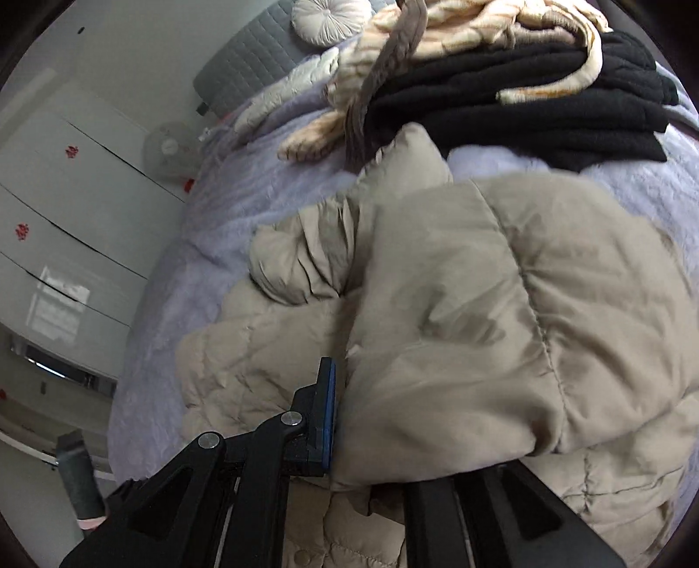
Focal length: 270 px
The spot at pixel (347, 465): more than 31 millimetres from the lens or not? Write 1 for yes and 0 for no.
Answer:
1
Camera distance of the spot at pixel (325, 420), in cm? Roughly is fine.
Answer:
about 8 centimetres
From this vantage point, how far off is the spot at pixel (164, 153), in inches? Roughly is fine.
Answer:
about 59 inches
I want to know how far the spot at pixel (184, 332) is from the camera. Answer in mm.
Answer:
about 489 millimetres
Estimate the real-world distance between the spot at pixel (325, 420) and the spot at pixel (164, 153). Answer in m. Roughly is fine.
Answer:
about 2.28 metres
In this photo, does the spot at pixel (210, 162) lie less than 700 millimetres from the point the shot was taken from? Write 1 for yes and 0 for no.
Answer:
0
